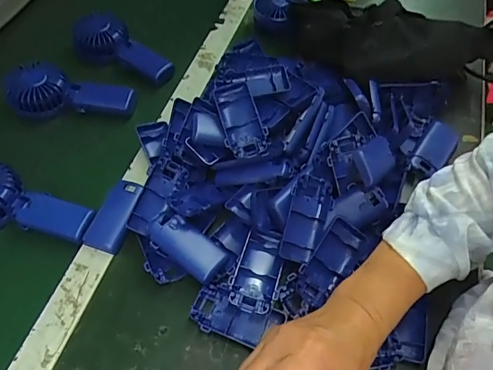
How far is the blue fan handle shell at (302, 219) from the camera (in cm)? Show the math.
Opposite edges: (319, 178), (292, 261)
True span ≈ 9.5 cm
Span in the image = sqrt((319 - 292)^2 + (261 - 178)^2) = 87 px
Focal length ≈ 430 px
Depth = focal length * true span / span in the image = 430 * 9.5 / 87 = 47.0 cm
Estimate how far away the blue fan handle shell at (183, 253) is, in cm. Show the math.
Opposite edges: (154, 220), (219, 271)
True span ≈ 8.9 cm
Span in the image = sqrt((219 - 154)^2 + (271 - 220)^2) = 83 px
Depth = focal length * true span / span in the image = 430 * 8.9 / 83 = 46.1 cm
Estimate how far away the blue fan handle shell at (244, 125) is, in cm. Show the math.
Opposite edges: (232, 83), (253, 157)
True span ≈ 9.2 cm
Span in the image = sqrt((253 - 232)^2 + (157 - 83)^2) = 77 px
Depth = focal length * true span / span in the image = 430 * 9.2 / 77 = 51.4 cm
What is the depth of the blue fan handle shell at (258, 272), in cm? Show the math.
Opposite edges: (269, 231), (244, 311)
True span ≈ 8.9 cm
Span in the image = sqrt((269 - 244)^2 + (311 - 231)^2) = 84 px
Depth = focal length * true span / span in the image = 430 * 8.9 / 84 = 45.6 cm
